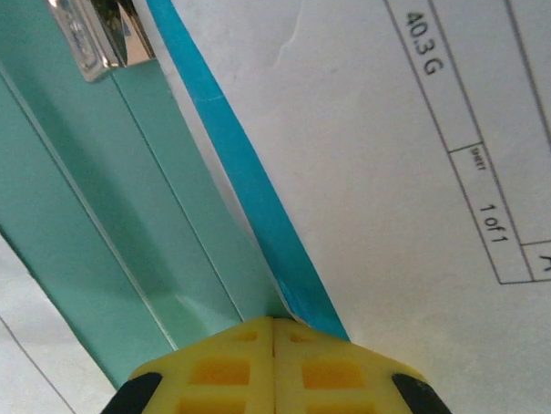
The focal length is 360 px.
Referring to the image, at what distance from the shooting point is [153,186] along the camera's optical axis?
0.08 meters

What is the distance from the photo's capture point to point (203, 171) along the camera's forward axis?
0.07 metres

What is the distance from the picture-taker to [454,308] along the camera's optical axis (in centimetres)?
6.6

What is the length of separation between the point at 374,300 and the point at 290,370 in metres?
0.02

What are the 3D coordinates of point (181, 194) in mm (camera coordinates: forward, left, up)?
(80, 21, 3)

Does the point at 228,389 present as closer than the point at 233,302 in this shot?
Yes

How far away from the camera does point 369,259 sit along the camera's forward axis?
6.6 centimetres

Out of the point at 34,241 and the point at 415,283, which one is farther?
the point at 34,241

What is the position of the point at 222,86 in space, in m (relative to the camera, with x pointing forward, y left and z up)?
(0.061, 0.009, 0.021)

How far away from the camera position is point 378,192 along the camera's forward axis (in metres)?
0.06

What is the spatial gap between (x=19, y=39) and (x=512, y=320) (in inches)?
4.42

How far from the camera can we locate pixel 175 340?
10.3 centimetres

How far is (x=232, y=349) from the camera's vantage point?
7.2 cm

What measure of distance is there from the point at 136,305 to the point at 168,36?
0.07 metres

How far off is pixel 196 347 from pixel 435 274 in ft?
0.16

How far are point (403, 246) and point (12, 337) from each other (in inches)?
4.39

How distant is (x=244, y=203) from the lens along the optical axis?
0.236ft

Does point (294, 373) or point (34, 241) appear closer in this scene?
point (294, 373)

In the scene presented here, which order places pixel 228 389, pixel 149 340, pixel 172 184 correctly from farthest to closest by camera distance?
pixel 149 340 > pixel 172 184 > pixel 228 389

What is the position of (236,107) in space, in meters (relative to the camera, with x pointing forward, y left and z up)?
(0.062, 0.007, 0.017)

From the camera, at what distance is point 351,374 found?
6.9 centimetres

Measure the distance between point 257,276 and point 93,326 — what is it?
0.06 m

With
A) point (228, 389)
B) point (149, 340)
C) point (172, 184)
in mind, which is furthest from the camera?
point (149, 340)
